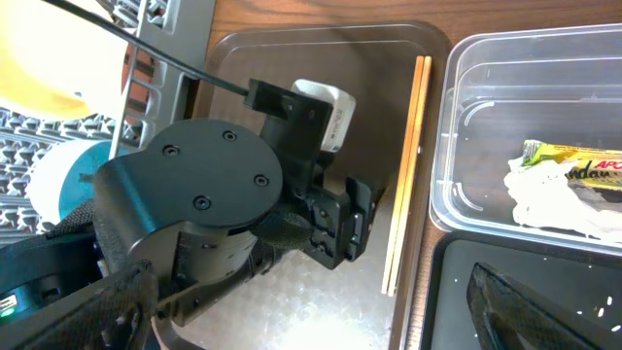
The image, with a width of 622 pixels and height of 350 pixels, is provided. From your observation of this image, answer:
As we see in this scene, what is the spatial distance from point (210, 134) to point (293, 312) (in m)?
0.254

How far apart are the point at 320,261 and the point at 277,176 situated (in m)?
0.120

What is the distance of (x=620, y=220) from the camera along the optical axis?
0.705 ft

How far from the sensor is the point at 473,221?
27.5 cm

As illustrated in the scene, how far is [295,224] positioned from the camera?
0.203 meters

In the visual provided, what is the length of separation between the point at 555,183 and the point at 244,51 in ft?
1.191

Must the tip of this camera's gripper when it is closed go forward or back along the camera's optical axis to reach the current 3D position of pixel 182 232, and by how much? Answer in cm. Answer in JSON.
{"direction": "forward", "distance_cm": 2.3}

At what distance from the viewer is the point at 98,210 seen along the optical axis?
0.415ft

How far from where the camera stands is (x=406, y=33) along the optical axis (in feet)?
1.080

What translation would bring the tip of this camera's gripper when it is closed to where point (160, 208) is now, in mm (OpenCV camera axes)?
(-53, -22, 19)

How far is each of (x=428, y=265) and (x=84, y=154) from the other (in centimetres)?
36.4

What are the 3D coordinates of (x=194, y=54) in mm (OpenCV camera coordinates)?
(-153, -160, 423)

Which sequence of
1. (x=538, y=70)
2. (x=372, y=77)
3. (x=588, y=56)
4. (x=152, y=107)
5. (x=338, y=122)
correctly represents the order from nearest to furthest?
(x=338, y=122), (x=588, y=56), (x=538, y=70), (x=372, y=77), (x=152, y=107)

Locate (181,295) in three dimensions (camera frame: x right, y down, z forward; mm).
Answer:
(-60, 58, 149)

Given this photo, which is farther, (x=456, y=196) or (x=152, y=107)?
(x=152, y=107)

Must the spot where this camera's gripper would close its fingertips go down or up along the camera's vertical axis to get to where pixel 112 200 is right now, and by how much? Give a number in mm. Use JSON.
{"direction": "up", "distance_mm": 25}

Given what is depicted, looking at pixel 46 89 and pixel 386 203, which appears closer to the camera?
pixel 386 203

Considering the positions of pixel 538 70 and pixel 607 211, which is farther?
pixel 538 70

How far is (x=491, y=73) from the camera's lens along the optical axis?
27.3 centimetres

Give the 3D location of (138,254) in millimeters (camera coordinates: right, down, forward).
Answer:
(-60, 29, 111)

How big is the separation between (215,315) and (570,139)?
0.396 meters

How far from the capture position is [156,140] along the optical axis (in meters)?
0.130

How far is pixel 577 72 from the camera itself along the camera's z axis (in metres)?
0.250

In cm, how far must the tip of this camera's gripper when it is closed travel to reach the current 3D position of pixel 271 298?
27.2

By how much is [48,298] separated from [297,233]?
0.128 meters

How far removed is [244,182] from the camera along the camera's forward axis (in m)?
0.132

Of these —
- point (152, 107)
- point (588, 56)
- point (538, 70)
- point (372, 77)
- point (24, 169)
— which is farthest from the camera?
point (24, 169)
